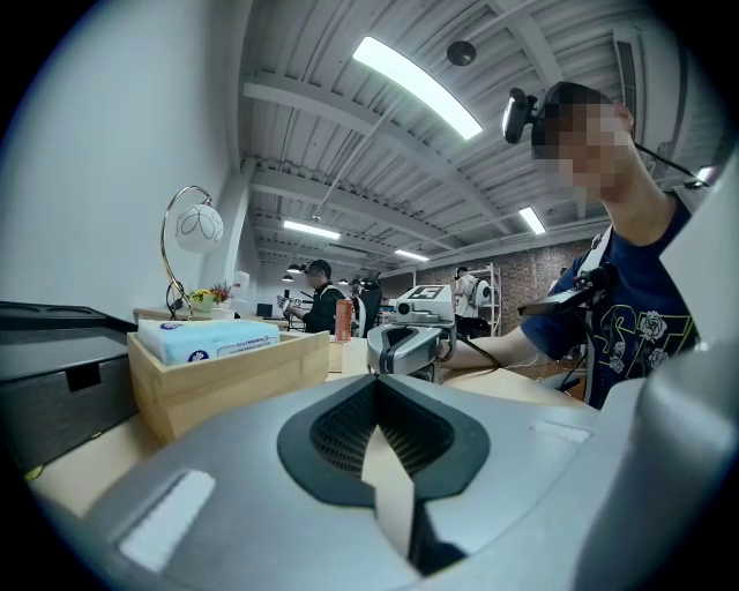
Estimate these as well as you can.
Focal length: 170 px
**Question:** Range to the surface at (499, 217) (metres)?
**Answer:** approx. 2.987 m

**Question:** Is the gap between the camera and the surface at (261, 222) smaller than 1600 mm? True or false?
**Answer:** false

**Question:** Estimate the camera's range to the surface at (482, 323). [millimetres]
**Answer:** approx. 2286 mm

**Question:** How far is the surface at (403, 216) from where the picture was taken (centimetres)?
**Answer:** approx. 365.4 cm

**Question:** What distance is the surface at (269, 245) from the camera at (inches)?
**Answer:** approx. 184.9 in

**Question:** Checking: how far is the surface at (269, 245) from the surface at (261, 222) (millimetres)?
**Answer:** approx. 999 mm

